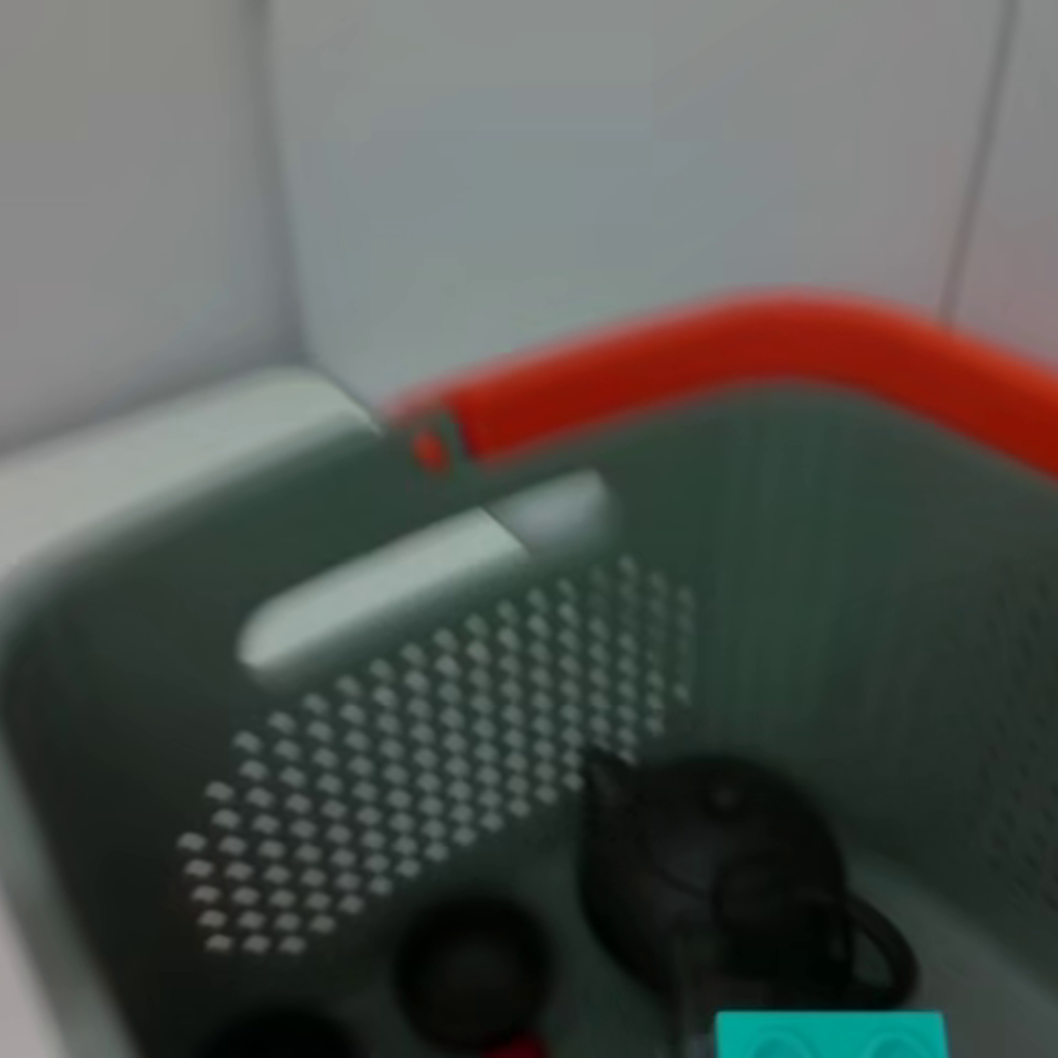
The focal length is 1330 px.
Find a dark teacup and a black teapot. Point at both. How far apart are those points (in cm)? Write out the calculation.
Dark teacup: at (470, 968), depth ≈ 40.3 cm
Black teapot: at (721, 860), depth ≈ 37.8 cm
Gap across the image ≈ 8.1 cm
Depth gap = 40.3 - 37.8 = 2.5 cm
Total distance = √(gap across the image² + depth gap²) = √(8.1² + 2.5²) = 8.5 cm
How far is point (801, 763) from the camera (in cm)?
43.7
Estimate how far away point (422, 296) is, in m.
0.602
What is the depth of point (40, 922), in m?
0.224
